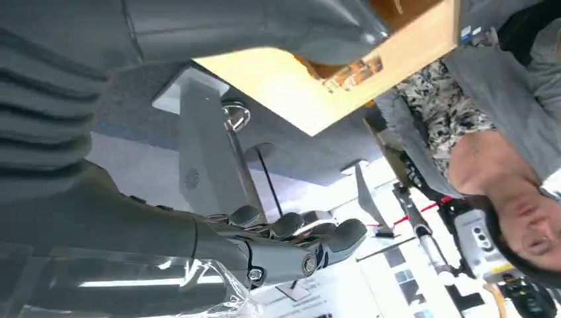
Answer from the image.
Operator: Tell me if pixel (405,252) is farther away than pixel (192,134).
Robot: yes
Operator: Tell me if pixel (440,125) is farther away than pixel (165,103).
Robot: no
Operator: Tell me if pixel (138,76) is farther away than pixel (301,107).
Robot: yes
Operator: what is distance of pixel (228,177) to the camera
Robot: The depth is 4 feet.
